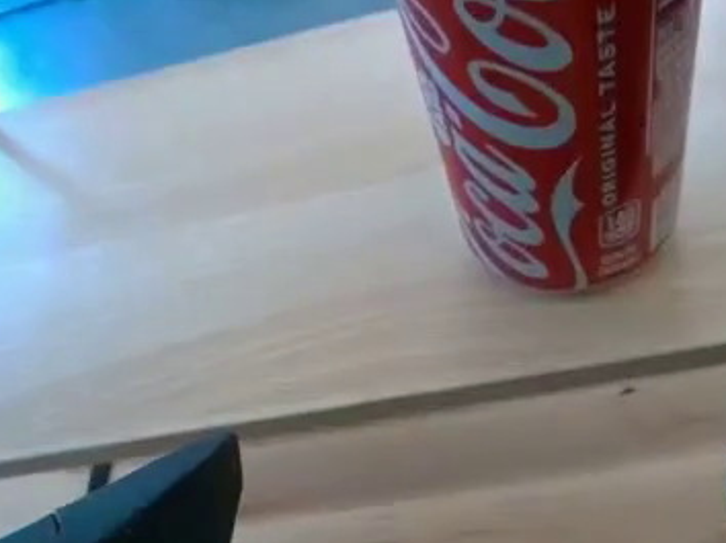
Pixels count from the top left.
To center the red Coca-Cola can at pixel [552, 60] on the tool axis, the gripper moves 11 millimeters to the right and 63 millimeters up.
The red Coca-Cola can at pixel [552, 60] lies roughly 78 millimeters from the fingertips.
